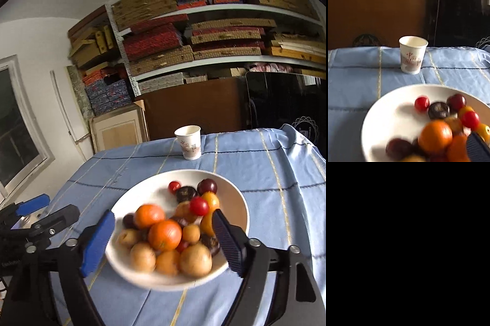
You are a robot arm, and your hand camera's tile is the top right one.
Taking its longest dimension, the white paper cup at (412, 58) measures about 0.105 m.
Of the white paper cup at (412, 58) and the white bowl at (375, 126), the one farther from the camera is the white paper cup.
The estimated width of the white paper cup at (412, 58) is 0.063 m.
